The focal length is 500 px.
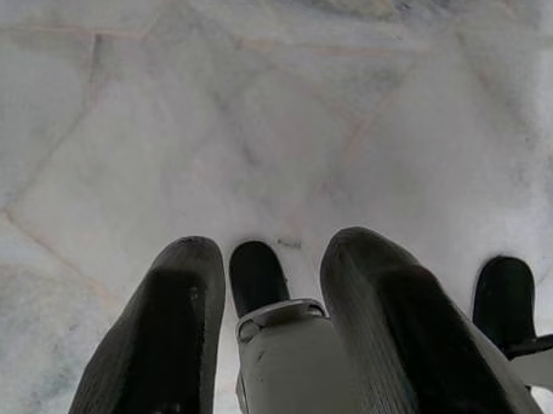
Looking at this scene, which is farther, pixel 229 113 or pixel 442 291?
pixel 229 113

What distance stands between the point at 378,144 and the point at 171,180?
281 mm

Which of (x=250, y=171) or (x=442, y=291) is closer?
(x=442, y=291)

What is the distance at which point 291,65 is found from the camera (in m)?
0.671

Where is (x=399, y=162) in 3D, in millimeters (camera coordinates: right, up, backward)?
(162, 58, -673)

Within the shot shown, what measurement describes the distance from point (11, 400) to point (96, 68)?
18.12 inches

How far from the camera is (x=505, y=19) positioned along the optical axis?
2.276 ft

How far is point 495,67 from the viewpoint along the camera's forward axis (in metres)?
0.689

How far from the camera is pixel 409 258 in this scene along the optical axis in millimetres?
87

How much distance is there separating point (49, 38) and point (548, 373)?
71.2 centimetres

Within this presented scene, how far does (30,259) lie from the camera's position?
0.636 meters

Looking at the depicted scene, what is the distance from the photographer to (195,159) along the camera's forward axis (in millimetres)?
656

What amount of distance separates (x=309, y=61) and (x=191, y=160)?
20.8cm

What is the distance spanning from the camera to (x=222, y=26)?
0.668m

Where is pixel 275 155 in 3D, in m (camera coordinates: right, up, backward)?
(-0.002, 0.068, -0.663)

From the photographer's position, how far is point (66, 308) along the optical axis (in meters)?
0.633
